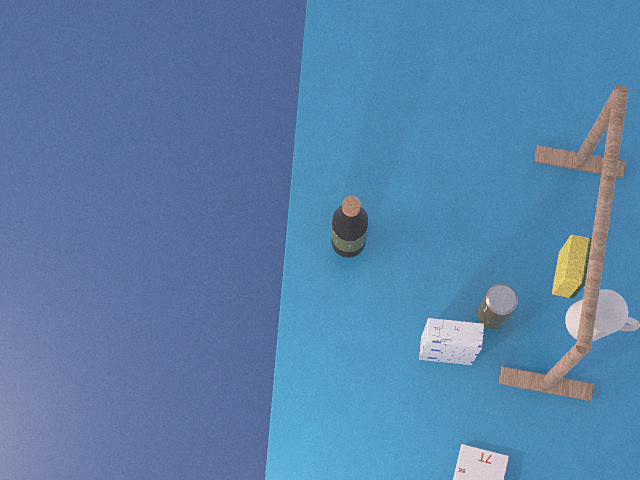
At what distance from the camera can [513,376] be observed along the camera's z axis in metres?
2.407

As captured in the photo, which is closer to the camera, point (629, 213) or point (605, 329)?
point (605, 329)

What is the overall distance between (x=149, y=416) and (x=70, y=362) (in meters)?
0.210

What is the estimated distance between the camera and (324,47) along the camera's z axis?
8.441 feet

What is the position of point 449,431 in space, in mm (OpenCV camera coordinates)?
(221, 326, 2395)

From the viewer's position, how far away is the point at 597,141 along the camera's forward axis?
237.1cm

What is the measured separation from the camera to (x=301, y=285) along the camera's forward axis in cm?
245.9

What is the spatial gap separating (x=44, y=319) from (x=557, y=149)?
121.1 centimetres

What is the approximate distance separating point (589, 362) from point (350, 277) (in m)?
0.438

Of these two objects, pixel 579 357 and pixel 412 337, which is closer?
pixel 579 357

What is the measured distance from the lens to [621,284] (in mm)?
2461

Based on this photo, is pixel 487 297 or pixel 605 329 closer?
pixel 605 329

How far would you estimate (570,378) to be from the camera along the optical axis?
2.418 meters

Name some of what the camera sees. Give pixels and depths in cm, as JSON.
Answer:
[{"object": "bottle", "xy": [349, 228], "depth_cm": 231.7}, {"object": "sponge", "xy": [572, 267], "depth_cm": 216.1}]

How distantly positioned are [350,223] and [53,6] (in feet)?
4.152

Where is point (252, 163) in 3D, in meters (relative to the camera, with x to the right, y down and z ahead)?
(-0.152, -0.172, 3.154)

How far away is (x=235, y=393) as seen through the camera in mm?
3022

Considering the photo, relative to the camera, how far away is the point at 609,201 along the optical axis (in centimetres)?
211.8
